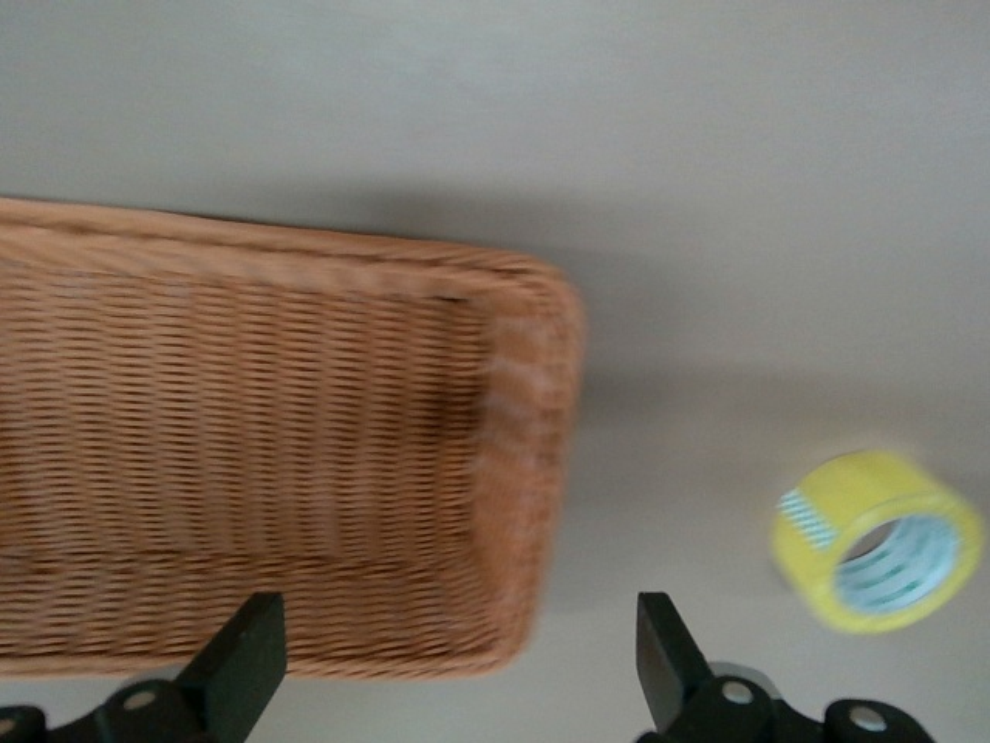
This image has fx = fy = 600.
**Planning a pinch grasp on the tape: how wide is it in centimetres?**
11.7 cm.

**What's the range from the camera to the tape in centimetres?**
34.2 cm.

